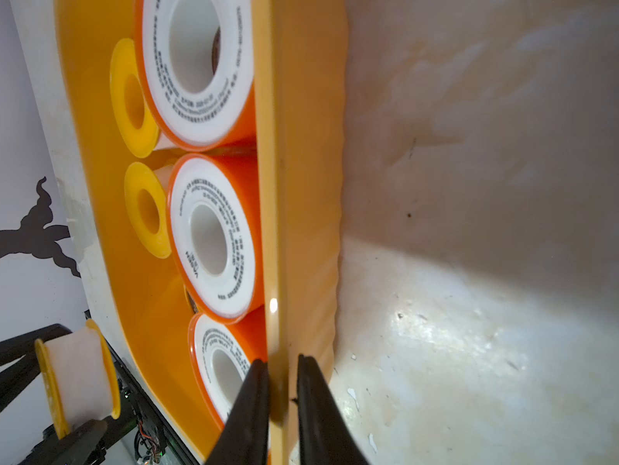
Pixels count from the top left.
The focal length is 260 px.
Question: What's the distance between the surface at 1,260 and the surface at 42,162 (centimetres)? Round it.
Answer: 21 cm

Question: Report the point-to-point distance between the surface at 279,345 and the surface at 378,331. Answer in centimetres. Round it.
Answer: 7 cm

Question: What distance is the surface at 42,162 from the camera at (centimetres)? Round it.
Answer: 50 cm

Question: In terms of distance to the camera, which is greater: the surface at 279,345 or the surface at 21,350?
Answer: The surface at 21,350

